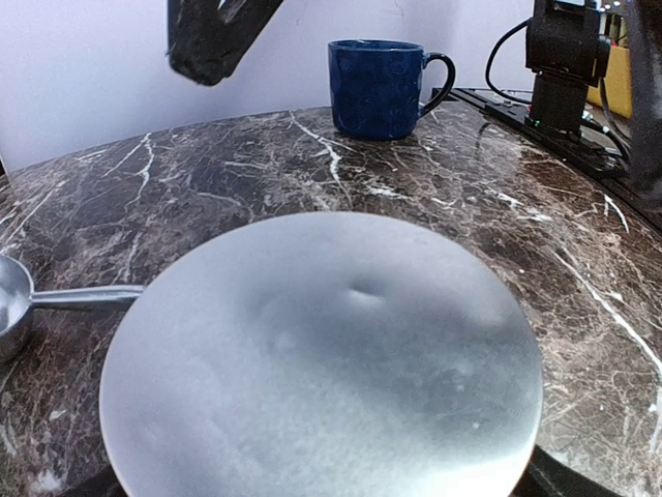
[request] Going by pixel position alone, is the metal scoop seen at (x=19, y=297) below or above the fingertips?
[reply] above
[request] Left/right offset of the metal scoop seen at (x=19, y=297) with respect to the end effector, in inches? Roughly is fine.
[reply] left by 6in
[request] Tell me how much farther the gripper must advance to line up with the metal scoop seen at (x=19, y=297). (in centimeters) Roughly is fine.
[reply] approx. 5cm
